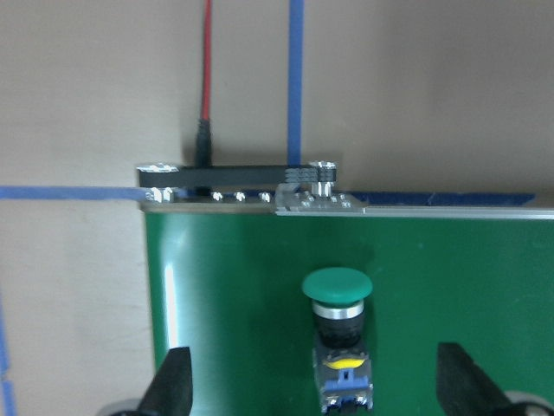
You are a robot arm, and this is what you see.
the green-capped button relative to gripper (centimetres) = right 2.2 / up 0.2 / forward 8.3
